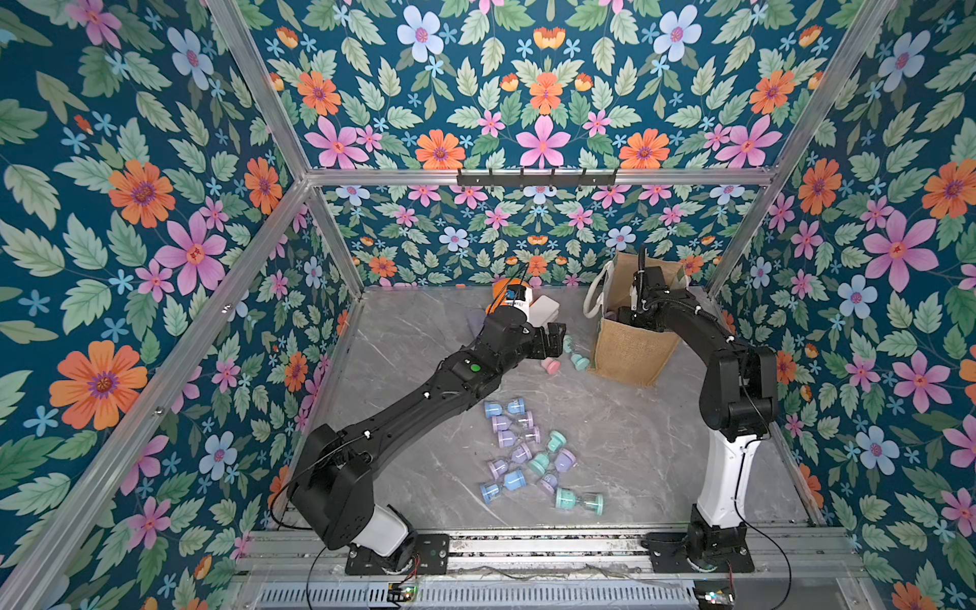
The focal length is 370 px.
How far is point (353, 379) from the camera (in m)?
1.02
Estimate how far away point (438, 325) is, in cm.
115.2
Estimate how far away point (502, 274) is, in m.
1.23
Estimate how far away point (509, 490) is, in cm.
82.6
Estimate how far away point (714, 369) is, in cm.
56.1
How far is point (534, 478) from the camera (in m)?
0.85
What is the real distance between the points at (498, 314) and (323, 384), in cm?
71.9
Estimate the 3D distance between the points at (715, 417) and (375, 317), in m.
0.97
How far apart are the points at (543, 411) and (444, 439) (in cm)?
25.7
